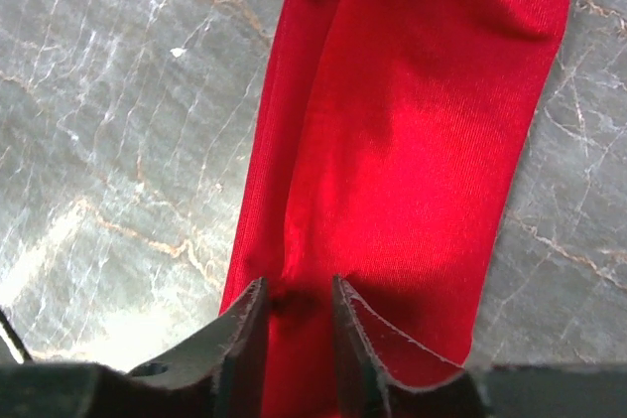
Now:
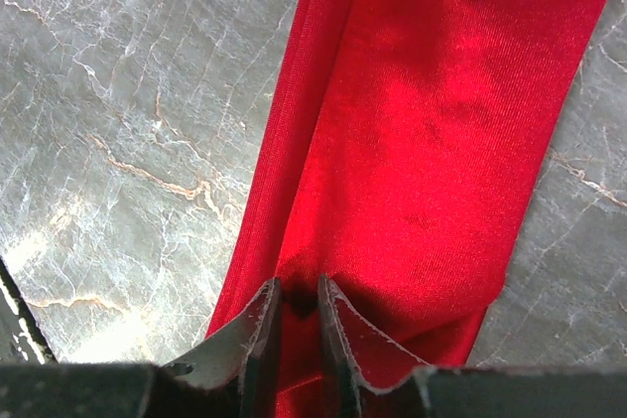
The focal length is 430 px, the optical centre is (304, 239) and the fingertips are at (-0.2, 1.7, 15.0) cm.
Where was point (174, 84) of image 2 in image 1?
[152, 149]
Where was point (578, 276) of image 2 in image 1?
[536, 326]
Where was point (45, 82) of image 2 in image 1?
[32, 147]
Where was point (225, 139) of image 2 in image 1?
[203, 200]
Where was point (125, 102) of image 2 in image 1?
[108, 165]
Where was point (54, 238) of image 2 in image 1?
[51, 294]
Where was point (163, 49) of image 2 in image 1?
[140, 114]
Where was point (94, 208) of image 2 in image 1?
[87, 265]
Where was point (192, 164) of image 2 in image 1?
[175, 224]
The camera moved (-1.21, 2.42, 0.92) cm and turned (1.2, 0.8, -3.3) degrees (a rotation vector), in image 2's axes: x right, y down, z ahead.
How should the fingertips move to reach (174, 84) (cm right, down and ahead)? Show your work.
Same point in image 1: (152, 149)
Lens distortion: small
With the camera's turn undone = (152, 149) rotated by (-1.2, -0.8, 3.3) degrees = (151, 149)
Shift in y = 149 - 84 = 65 px
Pixels from centre = 149 - 239 = -90 px
Depth = (focal length * move down - pixels from centre * move ahead) / shift = (430 * 2.42 - (-90) * 0.92) / 65 = (1040.6 - (-82.8)) / 65 = 1123.4 / 65 = 17.3 cm
Right of the camera = (x - centre x) * depth / focal length = (174 - 304) * 17.3 / 430 = -5.2 cm
Down from the camera = (y - centre y) * depth / focal length = (84 - 239) * 17.3 / 430 = -6.2 cm
Offset = (right, down, depth) - fingertips = (-5.2, -6.2, 17.3) - (-0.2, 1.7, 15.0) = (-5.0, -7.9, 2.3) cm
Would closing now pinch that exact spot? no
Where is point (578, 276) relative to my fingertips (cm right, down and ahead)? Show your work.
Same point in image 1: (536, 326)
Lens distortion: small
With the camera's turn undone = (536, 326) rotated by (-1.2, -0.8, 3.3) degrees = (524, 348)
Shift in y = 348 - 276 = 72 px
Pixels from centre = 348 - 239 = 109 px
Depth = (focal length * move down - pixels from centre * move ahead) / shift = (430 * 2.42 - 109 * 0.92) / 72 = (1040.6 - 100.28) / 72 = 940.32 / 72 = 13.1 cm
Right of the camera = (x - centre x) * depth / focal length = (578 - 304) * 13.1 / 430 = 8.3 cm
Down from the camera = (y - centre y) * depth / focal length = (276 - 239) * 13.1 / 430 = 1.1 cm
Offset = (right, down, depth) - fingertips = (8.3, 1.1, 13.1) - (-0.2, 1.7, 15.0) = (8.5, -0.6, -1.9) cm
Would closing now pinch that exact spot? no
